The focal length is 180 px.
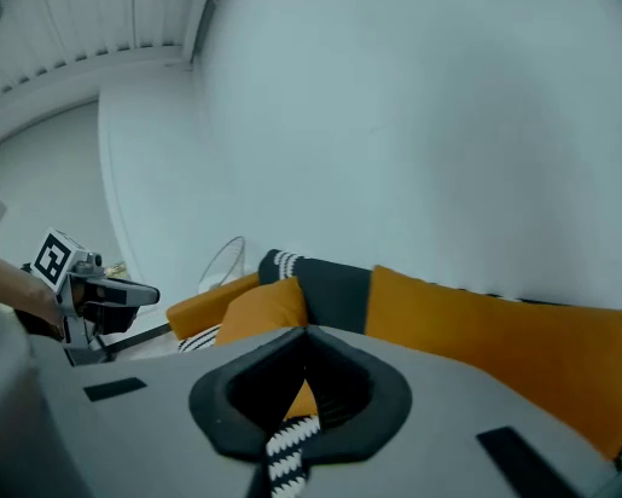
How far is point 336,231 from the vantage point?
1.940ft

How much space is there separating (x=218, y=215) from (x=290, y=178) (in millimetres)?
1251

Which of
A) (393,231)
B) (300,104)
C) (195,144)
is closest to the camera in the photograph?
(393,231)

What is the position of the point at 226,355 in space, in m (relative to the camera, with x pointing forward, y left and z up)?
(0.066, 0.034, -0.044)

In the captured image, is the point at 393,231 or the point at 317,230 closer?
the point at 393,231

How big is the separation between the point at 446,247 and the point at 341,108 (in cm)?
43.1

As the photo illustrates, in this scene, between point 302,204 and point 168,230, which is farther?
point 168,230

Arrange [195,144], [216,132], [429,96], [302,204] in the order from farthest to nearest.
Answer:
[195,144] → [216,132] → [302,204] → [429,96]

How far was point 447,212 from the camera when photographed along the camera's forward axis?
0.314m

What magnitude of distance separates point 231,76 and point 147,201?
125.3 cm

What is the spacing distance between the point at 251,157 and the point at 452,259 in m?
0.969

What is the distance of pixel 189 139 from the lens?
1.383m

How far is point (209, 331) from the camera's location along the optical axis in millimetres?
840

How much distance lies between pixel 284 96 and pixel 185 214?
4.687 ft

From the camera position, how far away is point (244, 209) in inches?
46.22

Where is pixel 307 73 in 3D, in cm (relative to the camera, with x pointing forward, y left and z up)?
(42.8, 0.9, 55.0)

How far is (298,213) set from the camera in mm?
715

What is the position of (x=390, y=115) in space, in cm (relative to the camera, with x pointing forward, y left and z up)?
(32.3, -17.7, 28.9)

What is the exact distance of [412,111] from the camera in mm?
286

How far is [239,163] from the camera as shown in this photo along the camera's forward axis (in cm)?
101.9

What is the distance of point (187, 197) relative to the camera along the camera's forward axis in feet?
4.786

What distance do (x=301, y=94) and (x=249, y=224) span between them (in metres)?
0.874

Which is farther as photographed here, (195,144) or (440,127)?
(195,144)
